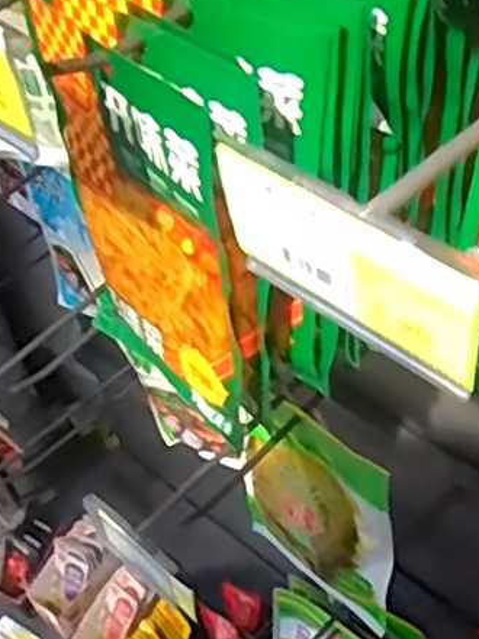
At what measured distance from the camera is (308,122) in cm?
35.6

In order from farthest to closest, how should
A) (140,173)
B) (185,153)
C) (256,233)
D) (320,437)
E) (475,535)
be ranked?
(475,535)
(320,437)
(140,173)
(185,153)
(256,233)

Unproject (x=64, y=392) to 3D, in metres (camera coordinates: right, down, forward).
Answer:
(-0.401, 0.171, 1.913)

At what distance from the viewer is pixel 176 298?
0.411 metres

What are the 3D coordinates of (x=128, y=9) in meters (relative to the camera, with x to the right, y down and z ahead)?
(-0.046, -0.127, 0.363)

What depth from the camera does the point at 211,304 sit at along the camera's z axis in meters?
0.383

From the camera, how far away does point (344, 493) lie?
1.935 feet

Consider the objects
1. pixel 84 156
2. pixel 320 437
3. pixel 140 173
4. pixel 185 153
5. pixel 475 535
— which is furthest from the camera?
pixel 475 535

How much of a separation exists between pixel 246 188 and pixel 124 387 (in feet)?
5.644

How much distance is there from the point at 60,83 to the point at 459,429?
611mm

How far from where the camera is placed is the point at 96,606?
135.8 cm

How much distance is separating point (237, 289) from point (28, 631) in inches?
48.37

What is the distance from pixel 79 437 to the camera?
195.8 centimetres

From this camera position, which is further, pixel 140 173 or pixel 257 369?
pixel 257 369

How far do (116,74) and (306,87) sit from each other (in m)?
0.076

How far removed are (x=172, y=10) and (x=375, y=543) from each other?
40.5cm

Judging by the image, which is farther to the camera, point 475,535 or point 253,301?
point 475,535

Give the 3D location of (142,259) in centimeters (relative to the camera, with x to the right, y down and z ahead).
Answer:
(-4.8, -2.9, 42.1)

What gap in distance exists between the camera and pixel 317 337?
436mm

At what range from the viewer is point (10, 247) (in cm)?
118.5

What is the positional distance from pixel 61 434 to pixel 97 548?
0.593m

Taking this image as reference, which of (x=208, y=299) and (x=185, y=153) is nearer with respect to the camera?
(x=185, y=153)

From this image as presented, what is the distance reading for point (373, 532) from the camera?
600mm
